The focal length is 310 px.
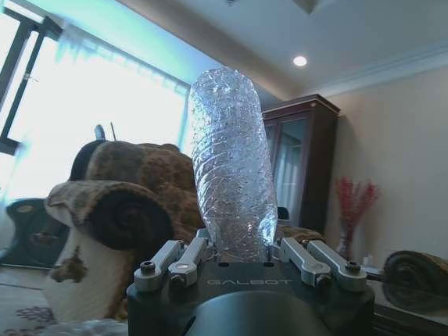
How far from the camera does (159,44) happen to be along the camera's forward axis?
3.17 m

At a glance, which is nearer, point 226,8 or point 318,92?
point 226,8

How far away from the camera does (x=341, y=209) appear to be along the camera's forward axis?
270.3 centimetres

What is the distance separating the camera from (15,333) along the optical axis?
1.23 m

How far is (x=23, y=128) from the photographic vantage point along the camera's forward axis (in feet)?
9.52

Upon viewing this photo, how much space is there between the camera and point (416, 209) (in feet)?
7.89

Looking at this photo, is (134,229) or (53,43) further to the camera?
(53,43)

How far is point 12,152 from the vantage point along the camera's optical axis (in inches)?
116.87

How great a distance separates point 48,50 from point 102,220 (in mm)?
2914

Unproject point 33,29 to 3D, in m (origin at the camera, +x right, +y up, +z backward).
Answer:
(-1.972, 1.435, -3.130)

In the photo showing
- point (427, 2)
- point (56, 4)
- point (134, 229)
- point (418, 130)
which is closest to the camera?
point (134, 229)

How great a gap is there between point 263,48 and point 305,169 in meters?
1.36

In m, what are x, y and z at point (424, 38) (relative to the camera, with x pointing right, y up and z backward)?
(1.732, 1.117, -2.600)

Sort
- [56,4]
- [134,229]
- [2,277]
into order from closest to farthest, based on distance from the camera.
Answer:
[134,229] < [2,277] < [56,4]

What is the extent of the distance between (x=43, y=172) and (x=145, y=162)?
1874 millimetres

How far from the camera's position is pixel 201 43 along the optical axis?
121.03 inches

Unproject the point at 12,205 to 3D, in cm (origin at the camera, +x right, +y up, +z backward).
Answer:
(-153.5, -27.0, -220.5)

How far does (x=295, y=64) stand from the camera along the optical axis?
10.987 ft

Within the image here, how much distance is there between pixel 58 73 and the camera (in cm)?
312.3

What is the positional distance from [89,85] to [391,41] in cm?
305.0

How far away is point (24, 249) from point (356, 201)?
2686mm

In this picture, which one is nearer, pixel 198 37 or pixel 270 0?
pixel 270 0

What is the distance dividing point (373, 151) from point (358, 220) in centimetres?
66.9
